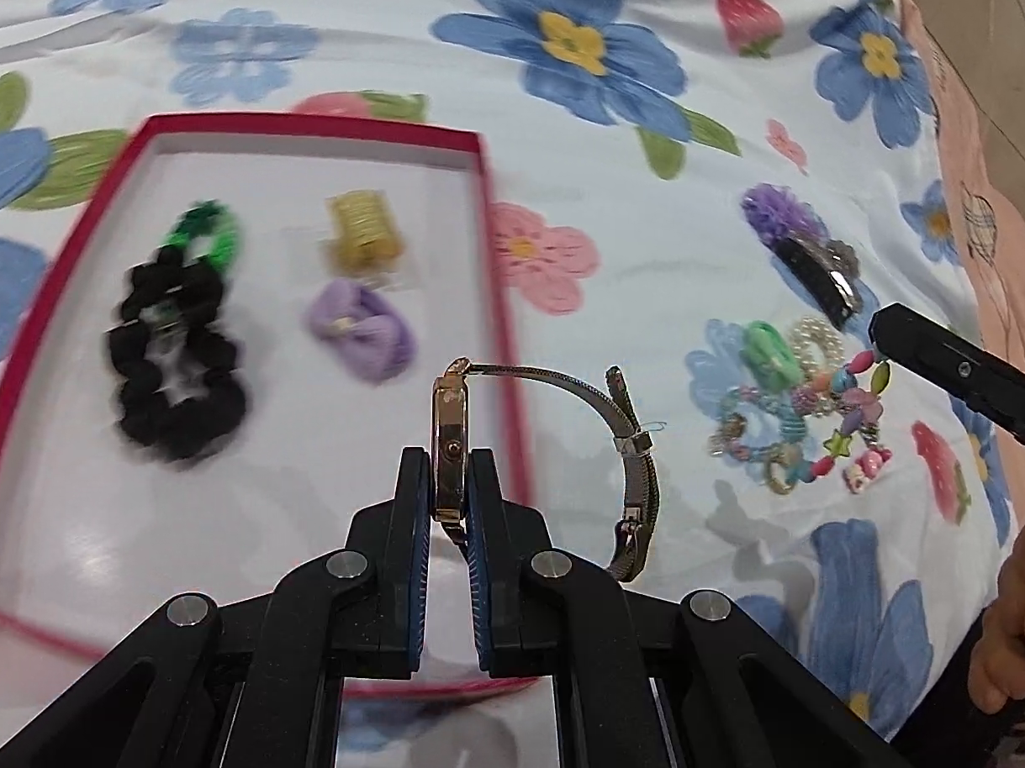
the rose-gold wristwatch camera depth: 0.116m.
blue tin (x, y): Blue tin not found.
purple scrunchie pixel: [363, 327]
